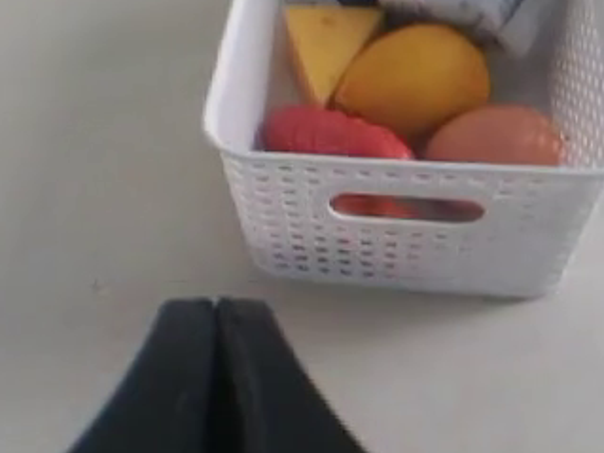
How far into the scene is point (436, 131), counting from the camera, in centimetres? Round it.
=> 40cm
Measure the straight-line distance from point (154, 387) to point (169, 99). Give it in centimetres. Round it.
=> 39cm
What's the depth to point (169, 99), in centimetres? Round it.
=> 47cm
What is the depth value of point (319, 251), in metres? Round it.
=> 0.36m
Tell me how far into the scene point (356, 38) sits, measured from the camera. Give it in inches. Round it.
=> 17in
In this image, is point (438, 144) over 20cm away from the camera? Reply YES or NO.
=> YES
